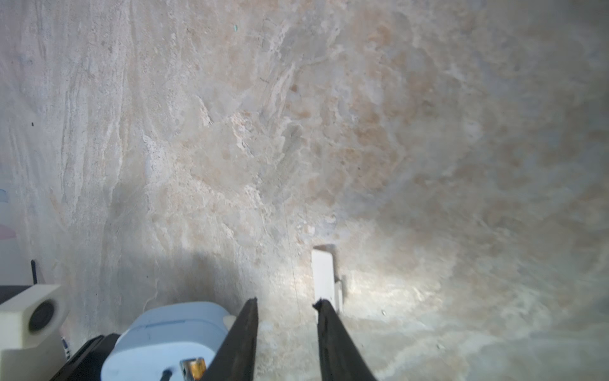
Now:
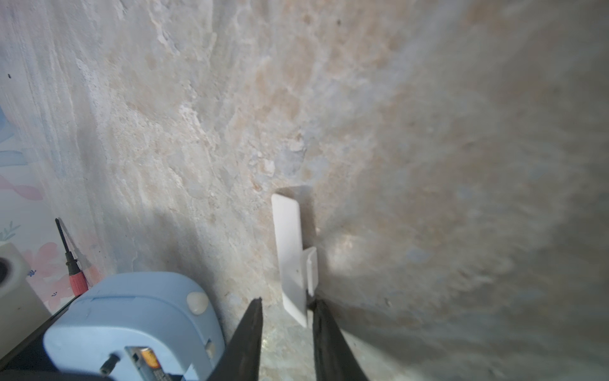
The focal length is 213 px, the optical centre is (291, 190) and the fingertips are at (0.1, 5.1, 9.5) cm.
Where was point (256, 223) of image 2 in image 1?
[296, 265]
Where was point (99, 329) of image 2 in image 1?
[161, 346]
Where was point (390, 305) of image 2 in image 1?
[385, 314]
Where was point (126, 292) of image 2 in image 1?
[177, 318]
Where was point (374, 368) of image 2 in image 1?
[375, 360]
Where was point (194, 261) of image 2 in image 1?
[229, 296]
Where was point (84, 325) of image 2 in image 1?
[147, 345]
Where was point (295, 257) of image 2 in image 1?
[330, 288]
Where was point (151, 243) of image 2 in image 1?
[180, 283]
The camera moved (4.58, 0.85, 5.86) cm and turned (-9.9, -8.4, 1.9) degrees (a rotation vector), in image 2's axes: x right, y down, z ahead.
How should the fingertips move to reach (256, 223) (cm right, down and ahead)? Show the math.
In image 1: (296, 265)
Lens distortion: small
Without the rotation = (296, 265) rotated by (9.9, 8.4, -1.9) degrees = (329, 226)
Disparity in x = 329 - 256 = 73 px
Pixels from centre = 329 - 291 = 38 px
Depth = (focal length * move right - pixels from centre * move ahead) / disparity = (213 * 4.58 - 38 * 5.86) / 73 = (975.54 - 222.68) / 73 = 752.86 / 73 = 10.3 cm
Right of the camera = (x - centre x) * depth / focal length = (256 - 291) * 10.3 / 213 = -1.7 cm
Down from the camera = (y - centre y) * depth / focal length = (223 - 190) * 10.3 / 213 = 1.6 cm
From the fingertips = (right, down, depth) - fingertips = (-1.7, 1.6, 10.3) - (0.1, 5.1, 9.5) = (-1.8, -3.5, 0.8) cm
Between the fingers? no
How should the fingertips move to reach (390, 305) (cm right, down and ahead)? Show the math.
In image 1: (385, 314)
Lens distortion: small, but non-square pixels can throw off triangulation
Estimated depth ≈ 7.9 cm
Right of the camera ≈ 3.7 cm
Down from the camera ≈ 4.0 cm
From the fingertips = (right, down, depth) - fingertips = (3.7, 4.0, 7.9) - (0.1, 5.1, 9.5) = (3.6, -1.1, -1.6) cm
Between the fingers? maybe
